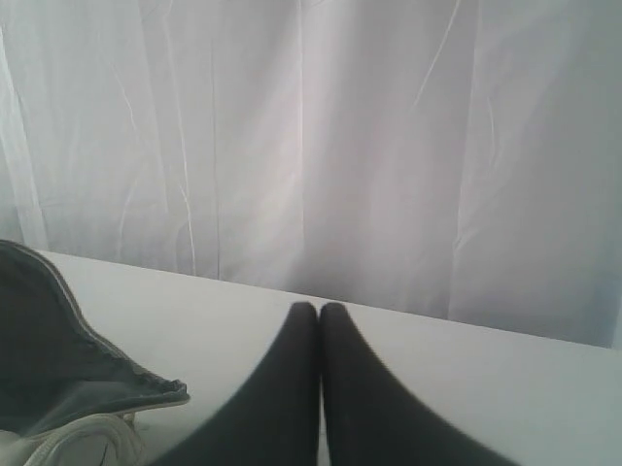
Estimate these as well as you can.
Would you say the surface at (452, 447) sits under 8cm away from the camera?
Yes.
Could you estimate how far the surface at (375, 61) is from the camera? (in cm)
64.2cm.
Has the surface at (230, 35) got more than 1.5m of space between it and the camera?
No.
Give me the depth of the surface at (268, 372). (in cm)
8.5cm.
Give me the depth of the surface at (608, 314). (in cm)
69.9cm.
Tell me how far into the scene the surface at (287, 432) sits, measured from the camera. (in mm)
66mm.
